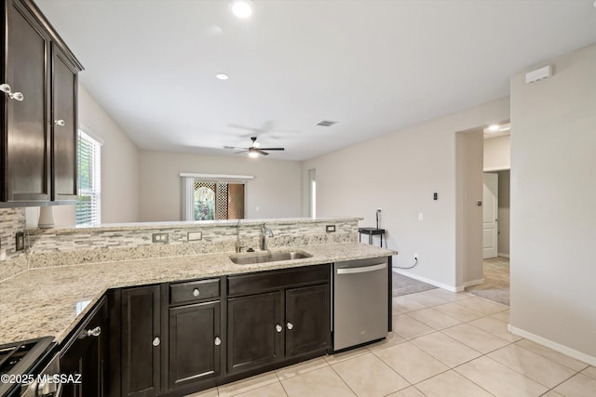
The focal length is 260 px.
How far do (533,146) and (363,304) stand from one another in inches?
91.5

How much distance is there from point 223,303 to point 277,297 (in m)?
0.42

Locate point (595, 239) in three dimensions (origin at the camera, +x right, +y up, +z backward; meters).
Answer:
(2.54, -0.35, -2.19)

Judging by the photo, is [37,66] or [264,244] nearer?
[37,66]

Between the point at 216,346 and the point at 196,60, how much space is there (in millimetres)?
2483

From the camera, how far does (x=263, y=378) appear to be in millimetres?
2041

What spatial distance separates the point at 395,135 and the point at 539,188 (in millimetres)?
2809

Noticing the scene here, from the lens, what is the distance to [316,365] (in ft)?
7.18

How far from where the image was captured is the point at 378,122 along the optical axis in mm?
4414

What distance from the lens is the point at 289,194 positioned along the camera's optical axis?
28.5ft

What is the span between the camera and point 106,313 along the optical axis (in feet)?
5.19

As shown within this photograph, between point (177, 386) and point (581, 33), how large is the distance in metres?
4.12

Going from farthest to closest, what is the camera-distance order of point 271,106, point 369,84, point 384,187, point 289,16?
point 384,187 > point 271,106 > point 369,84 > point 289,16

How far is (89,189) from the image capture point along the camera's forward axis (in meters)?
3.27

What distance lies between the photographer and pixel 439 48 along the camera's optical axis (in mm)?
2254

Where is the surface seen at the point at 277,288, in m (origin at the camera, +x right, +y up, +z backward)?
(-0.17, -0.73, -2.08)

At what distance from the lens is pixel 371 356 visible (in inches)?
91.7

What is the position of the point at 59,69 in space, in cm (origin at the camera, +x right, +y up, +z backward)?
(-147, 79, -157)

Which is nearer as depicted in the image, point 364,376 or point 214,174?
point 364,376

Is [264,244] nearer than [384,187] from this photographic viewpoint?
Yes

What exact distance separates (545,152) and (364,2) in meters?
2.28

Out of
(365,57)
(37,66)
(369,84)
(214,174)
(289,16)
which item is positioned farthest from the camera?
(214,174)

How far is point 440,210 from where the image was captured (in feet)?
13.6
